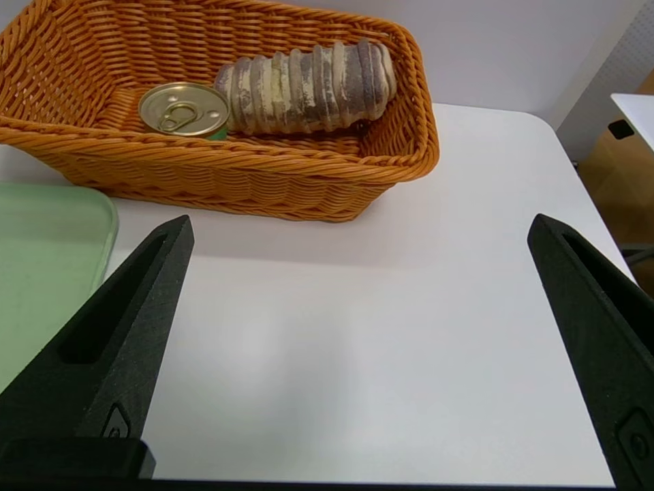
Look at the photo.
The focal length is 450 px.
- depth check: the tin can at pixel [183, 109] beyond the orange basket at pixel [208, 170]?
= yes
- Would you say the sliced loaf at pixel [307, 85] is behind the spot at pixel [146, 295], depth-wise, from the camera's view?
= yes
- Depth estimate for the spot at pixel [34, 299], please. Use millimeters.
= 279
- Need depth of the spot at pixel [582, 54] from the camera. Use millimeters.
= 453
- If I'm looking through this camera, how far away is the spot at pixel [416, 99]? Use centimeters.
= 32.2
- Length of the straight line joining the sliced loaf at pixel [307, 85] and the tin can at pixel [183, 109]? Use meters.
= 0.098
